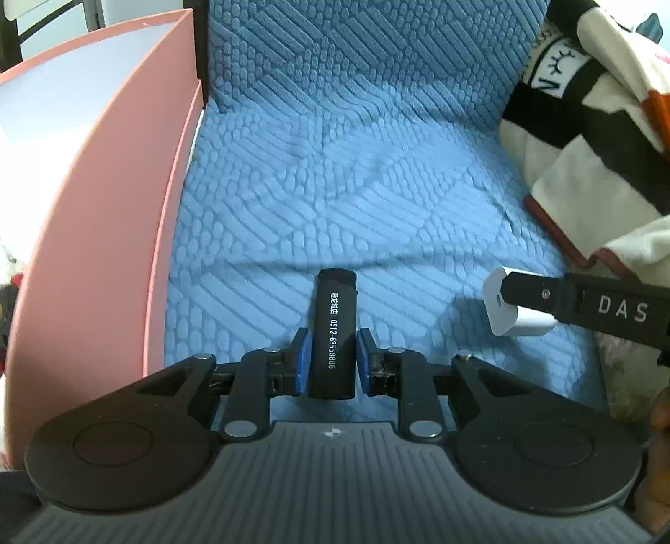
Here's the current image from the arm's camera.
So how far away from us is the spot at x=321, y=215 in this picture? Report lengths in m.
0.235

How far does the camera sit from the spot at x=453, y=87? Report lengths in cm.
30.5

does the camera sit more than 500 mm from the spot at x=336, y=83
No.

